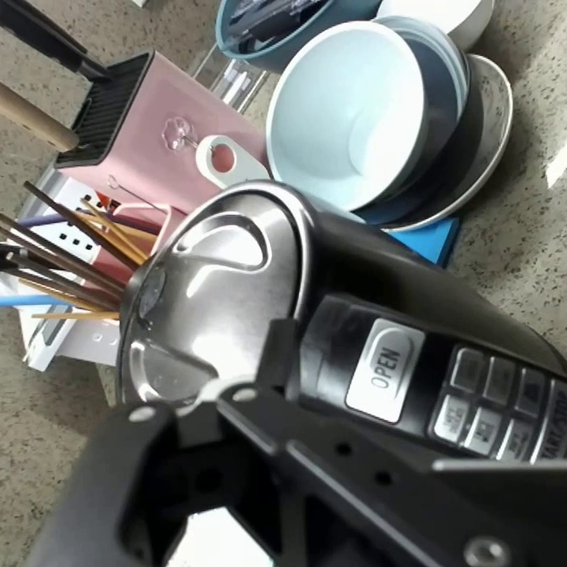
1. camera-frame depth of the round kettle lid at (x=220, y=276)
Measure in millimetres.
220 millimetres, roughly.
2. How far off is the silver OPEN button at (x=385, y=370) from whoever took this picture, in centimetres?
Maybe 18 centimetres.
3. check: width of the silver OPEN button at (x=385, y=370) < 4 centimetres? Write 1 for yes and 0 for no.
1
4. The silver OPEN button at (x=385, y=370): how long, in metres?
It comes to about 0.03 metres.
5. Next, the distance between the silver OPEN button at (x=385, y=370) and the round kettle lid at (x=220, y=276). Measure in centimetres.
It's about 8 centimetres.
